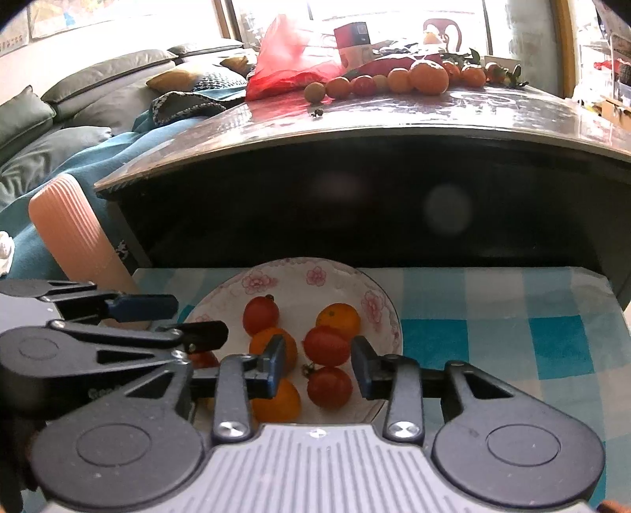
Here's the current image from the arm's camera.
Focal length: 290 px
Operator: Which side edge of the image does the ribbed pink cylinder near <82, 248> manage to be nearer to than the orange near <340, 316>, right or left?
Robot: left
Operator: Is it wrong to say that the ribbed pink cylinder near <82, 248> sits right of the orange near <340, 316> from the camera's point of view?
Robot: yes
